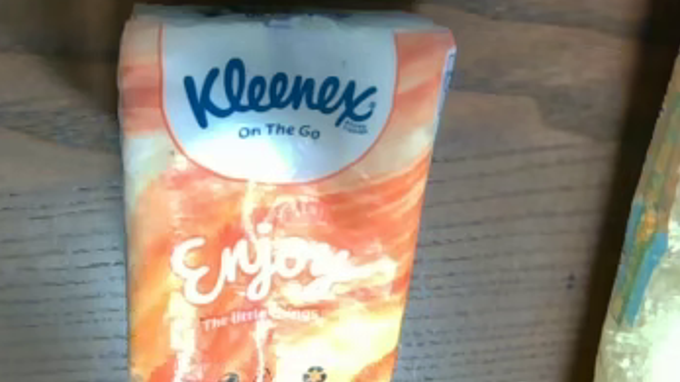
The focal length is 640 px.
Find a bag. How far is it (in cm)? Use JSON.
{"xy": [281, 104], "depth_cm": 9.9}
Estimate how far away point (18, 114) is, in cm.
12.4
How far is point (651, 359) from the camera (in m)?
0.130
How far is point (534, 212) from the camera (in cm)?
14.2
